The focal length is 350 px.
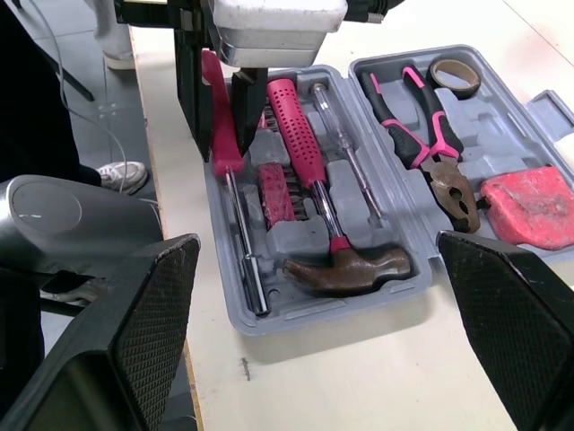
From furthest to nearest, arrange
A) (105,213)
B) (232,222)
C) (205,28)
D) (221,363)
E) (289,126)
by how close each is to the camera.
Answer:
(105,213), (289,126), (232,222), (221,363), (205,28)

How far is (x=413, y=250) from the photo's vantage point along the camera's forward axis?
212mm

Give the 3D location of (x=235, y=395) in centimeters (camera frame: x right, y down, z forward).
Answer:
(-2.5, 9.1, 18.6)

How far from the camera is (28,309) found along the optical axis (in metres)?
0.288

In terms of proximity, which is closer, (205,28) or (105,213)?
(205,28)

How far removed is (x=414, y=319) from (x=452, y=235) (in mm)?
123

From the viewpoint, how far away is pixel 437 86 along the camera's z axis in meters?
0.292

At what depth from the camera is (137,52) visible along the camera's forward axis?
0.325 metres

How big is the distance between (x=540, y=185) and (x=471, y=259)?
0.193m

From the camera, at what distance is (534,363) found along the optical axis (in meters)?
0.064

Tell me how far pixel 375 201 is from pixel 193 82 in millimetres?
132

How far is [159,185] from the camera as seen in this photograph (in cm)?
25.1

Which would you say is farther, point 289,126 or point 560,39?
point 560,39

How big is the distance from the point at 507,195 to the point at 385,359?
0.133 m

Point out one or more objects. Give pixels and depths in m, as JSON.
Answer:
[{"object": "tape roll", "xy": [455, 76], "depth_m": 0.296}, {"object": "red tape measure", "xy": [529, 205], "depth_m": 0.220}, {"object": "pink-handled pliers", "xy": [439, 133], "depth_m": 0.255}, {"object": "grey tool case", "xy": [517, 135], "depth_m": 0.260}, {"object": "slim red screwdriver", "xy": [218, 126], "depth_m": 0.220}, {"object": "hammer", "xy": [350, 268], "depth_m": 0.207}]

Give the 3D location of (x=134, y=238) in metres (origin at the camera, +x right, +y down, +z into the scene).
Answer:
(-0.161, 0.017, 0.380)

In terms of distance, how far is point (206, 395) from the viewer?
0.611ft

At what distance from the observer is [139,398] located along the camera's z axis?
6.3 cm
